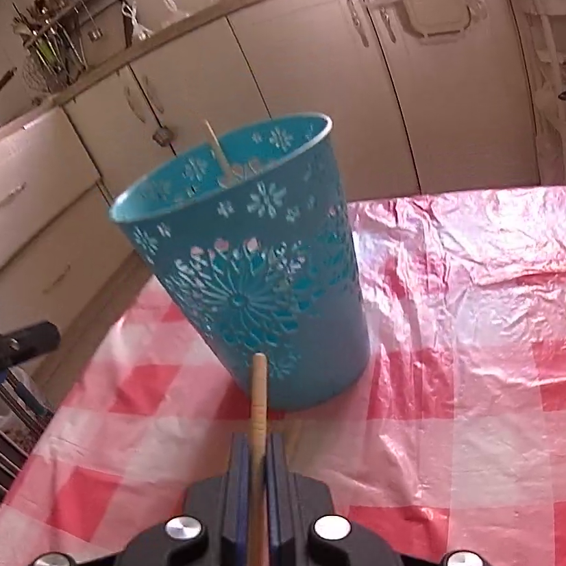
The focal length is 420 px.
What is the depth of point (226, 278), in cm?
20.1
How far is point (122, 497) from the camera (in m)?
0.272
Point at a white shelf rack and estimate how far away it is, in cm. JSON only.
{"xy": [549, 102], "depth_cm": 63.6}
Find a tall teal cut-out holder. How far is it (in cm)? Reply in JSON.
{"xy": [256, 260], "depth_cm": 19.5}
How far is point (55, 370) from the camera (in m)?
1.330
